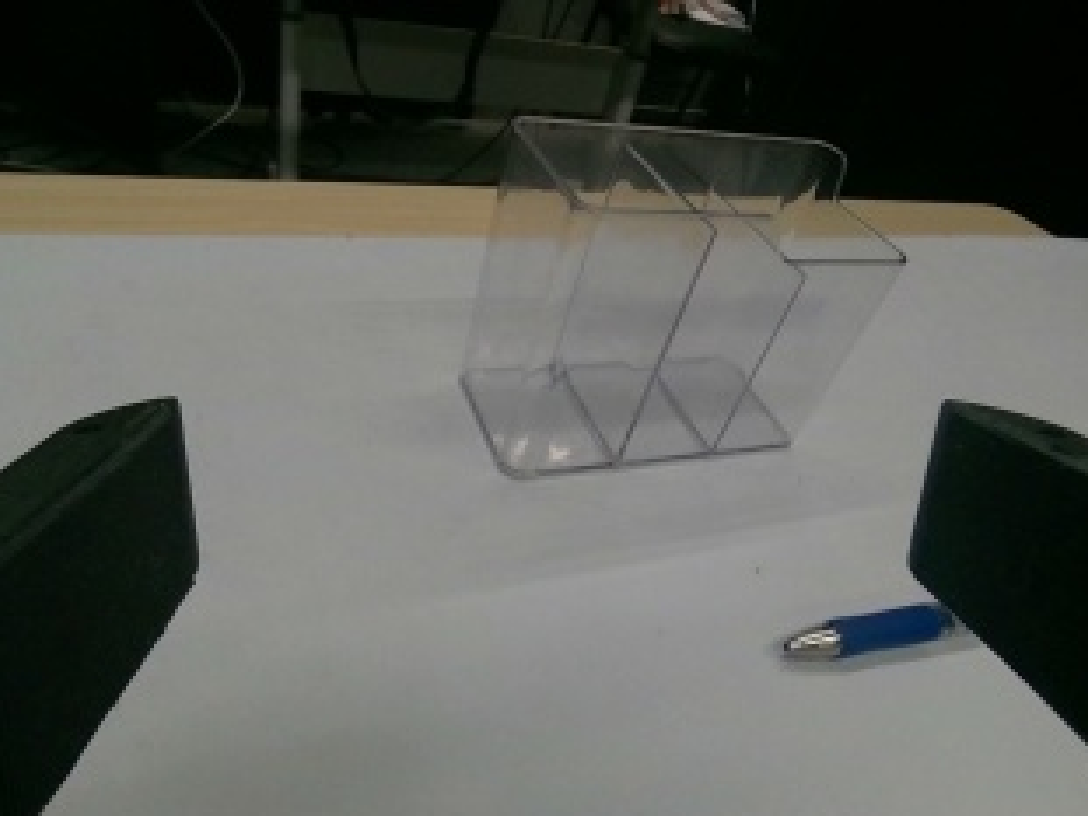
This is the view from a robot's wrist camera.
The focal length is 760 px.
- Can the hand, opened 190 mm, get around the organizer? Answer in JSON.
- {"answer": true}
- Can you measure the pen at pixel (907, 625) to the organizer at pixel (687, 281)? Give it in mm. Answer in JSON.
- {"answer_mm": 125}
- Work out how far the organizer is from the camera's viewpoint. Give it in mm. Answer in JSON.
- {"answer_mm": 221}
